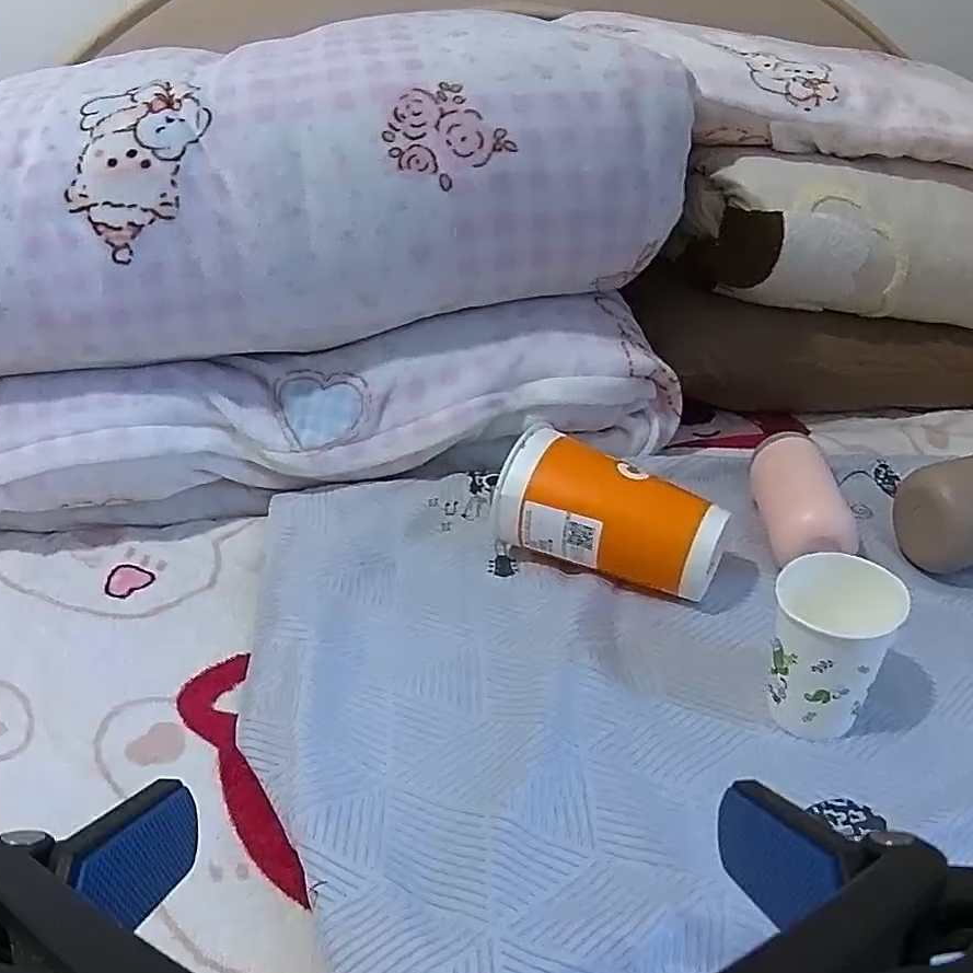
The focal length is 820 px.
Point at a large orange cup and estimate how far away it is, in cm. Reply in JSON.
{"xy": [569, 501], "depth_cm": 48.5}
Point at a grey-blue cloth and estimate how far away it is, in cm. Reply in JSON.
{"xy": [496, 759], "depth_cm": 40.5}
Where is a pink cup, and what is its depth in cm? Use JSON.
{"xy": [800, 506], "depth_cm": 49.0}
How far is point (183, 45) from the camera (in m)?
0.819
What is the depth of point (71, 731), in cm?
44.7
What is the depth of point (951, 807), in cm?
35.8
